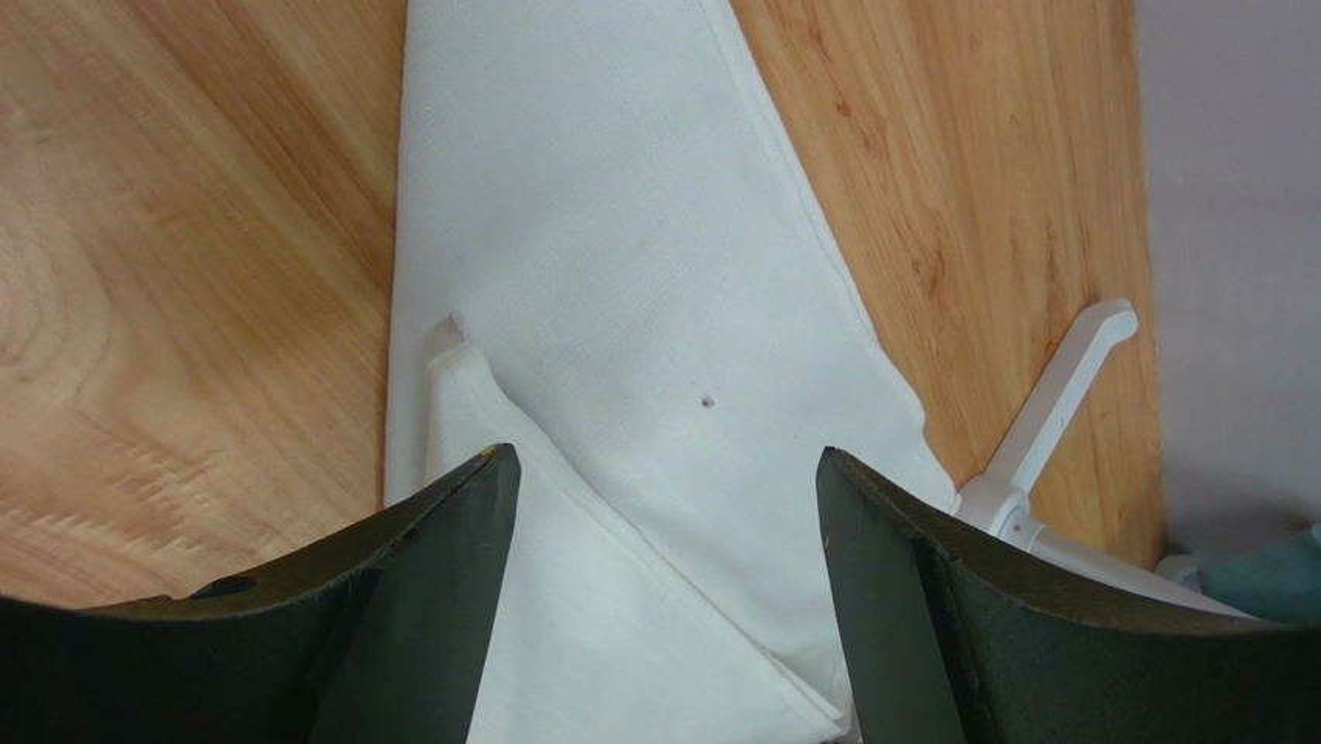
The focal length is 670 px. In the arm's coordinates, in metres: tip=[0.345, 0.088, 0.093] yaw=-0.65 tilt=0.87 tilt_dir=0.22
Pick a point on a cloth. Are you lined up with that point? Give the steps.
Cloth: pixel (616, 239)
Going straight down, the gripper lands at: (504, 380)
Error right in the picture ≈ 0.042 m
Error up in the picture ≈ 0.044 m
Picture right, in the arm's axes = (cos(yaw), sin(yaw)) = (cos(-0.65), sin(-0.65)) = (0.796, -0.605)
Picture up, in the arm's axes = (-sin(yaw), cos(yaw)) = (0.605, 0.796)
Move = error right × picture right + error up × picture up = 0.042 × (0.796, -0.605) + 0.044 × (0.605, 0.796) = (0.060, 0.010) m
New position = tip + move = (0.345, 0.088) + (0.060, 0.010) = (0.405, 0.098) m
Distance to move = √(0.060² + 0.010²) = 0.061 m
Lined up (within 0.02 m)? 0.061 ≥ 0.02, so no
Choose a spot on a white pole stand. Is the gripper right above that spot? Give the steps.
White pole stand: pixel (993, 507)
Going straight down, the gripper lands at: (504, 380)
Error right in the picture ≈ 0.300 m
Error up in the picture ≈ -0.121 m
Picture right, in the arm's axes = (cos(yaw), sin(yaw)) = (cos(-0.65), sin(-0.65)) = (0.796, -0.605)
Picture up, in the arm's axes = (-sin(yaw), cos(yaw)) = (0.605, 0.796)
Move = error right × picture right + error up × picture up = 0.300 × (0.796, -0.605) + (-0.121) × (0.605, 0.796) = (0.166, -0.278) m
New position = tip + move = (0.345, 0.088) + (0.166, -0.278) = (0.511, -0.190) m
Distance to move = √(0.166² + (-0.278)²) = 0.324 m
Lined up (within 0.02 m)? 0.324 ≥ 0.02, so no
